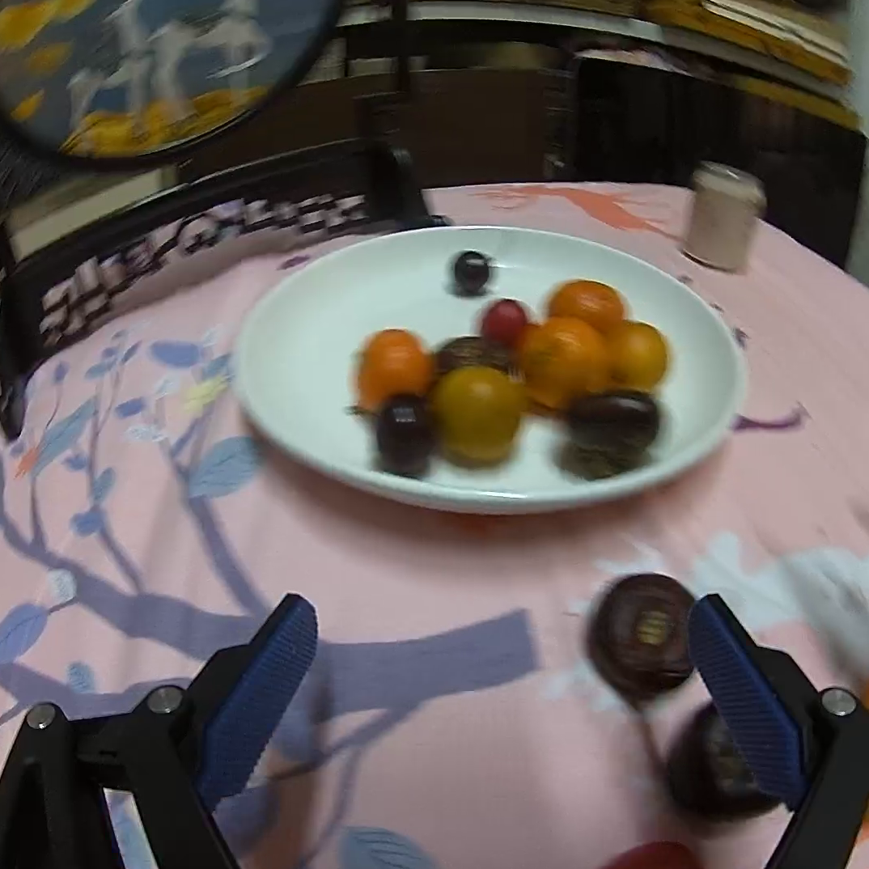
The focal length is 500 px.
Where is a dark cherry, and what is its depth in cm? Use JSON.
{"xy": [403, 426], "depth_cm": 17.9}
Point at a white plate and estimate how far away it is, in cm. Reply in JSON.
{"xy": [304, 335], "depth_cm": 25.3}
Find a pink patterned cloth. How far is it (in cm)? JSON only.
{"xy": [434, 803], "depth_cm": 11.6}
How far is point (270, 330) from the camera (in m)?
0.23
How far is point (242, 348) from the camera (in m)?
0.21
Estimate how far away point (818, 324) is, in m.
0.33
